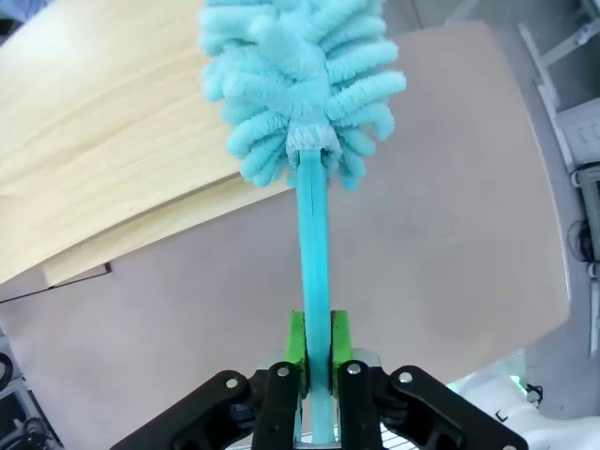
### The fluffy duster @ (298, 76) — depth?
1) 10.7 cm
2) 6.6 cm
1) 10.7 cm

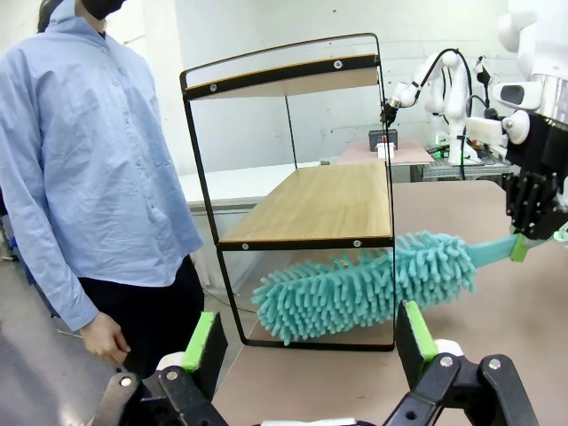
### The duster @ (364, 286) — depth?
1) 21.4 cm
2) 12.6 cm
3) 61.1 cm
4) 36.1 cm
4) 36.1 cm

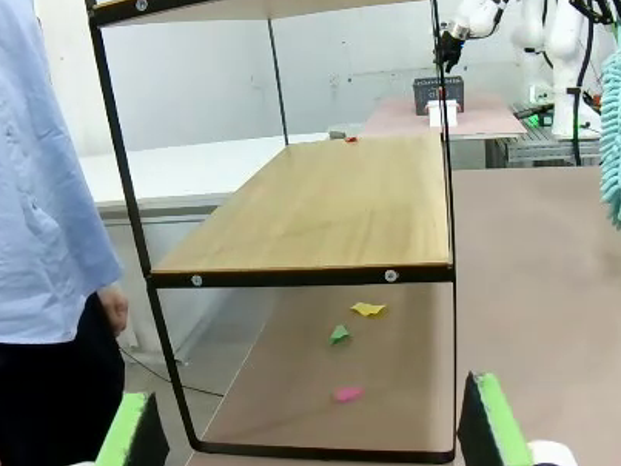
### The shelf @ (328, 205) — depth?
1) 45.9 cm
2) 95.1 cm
1) 45.9 cm

